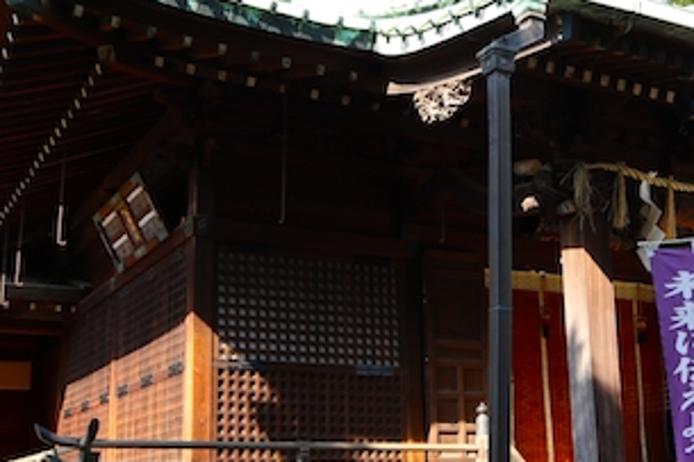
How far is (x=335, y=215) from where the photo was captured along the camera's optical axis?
32.9ft

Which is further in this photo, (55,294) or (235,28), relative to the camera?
(55,294)

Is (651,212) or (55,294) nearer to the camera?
(651,212)

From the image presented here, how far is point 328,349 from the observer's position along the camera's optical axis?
9.75m

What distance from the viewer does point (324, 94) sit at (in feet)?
27.9

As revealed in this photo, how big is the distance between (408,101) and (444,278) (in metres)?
2.35

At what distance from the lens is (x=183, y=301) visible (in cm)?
977

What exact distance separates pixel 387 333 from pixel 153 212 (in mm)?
2596

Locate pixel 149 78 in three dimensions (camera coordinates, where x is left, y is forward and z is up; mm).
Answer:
(1457, 8148, 1141)

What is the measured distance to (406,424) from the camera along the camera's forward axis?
389 inches

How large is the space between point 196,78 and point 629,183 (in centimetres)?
370

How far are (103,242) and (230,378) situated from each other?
4.11 meters

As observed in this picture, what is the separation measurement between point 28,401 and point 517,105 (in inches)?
462

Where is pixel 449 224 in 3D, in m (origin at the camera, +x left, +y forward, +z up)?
(-1.04, 10.54, 0.07)

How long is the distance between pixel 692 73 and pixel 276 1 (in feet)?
10.2

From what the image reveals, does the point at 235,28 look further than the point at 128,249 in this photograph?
No

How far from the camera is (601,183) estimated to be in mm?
8505

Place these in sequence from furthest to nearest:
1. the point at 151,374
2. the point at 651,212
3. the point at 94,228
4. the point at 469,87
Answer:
1. the point at 94,228
2. the point at 151,374
3. the point at 651,212
4. the point at 469,87

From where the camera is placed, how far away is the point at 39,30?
7430 millimetres

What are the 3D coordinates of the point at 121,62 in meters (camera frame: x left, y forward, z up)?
(1.57, 7.71, 1.19)

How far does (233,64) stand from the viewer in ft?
25.8

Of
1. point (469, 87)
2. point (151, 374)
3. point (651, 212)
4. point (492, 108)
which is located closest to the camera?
point (492, 108)

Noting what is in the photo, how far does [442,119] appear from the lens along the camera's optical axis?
766 centimetres
